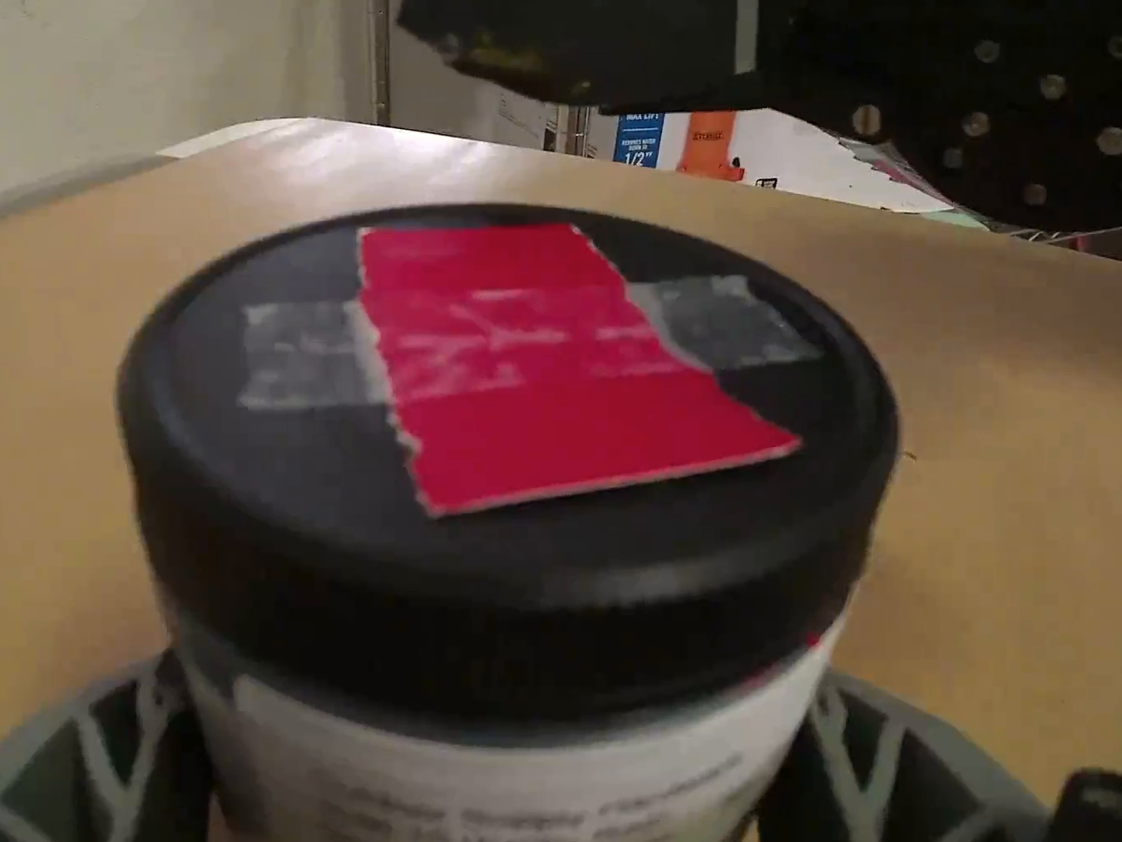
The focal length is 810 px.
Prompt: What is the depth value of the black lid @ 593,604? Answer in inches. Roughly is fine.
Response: 2

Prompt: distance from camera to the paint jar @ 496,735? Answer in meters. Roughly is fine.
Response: 0.06

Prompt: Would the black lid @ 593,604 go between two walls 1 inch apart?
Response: nope

